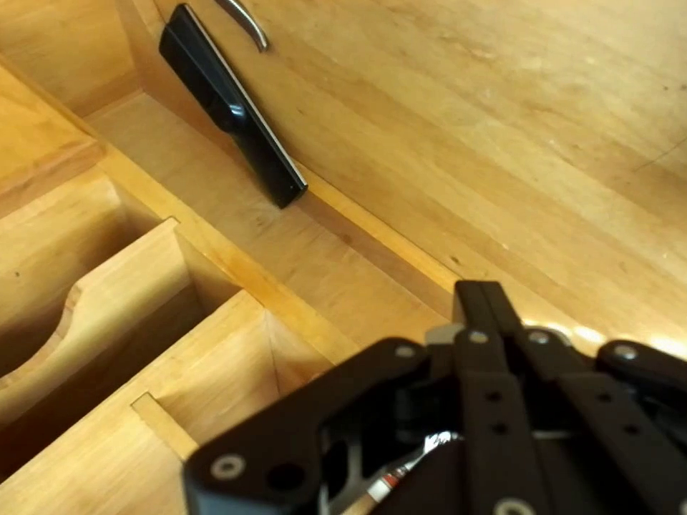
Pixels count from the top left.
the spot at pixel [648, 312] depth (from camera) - 326 mm
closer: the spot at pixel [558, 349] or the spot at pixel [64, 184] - the spot at pixel [558, 349]
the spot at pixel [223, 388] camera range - 330 mm
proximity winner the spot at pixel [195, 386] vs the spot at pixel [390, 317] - the spot at pixel [195, 386]
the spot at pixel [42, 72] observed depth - 515 mm
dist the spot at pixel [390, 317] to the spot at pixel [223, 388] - 184 mm
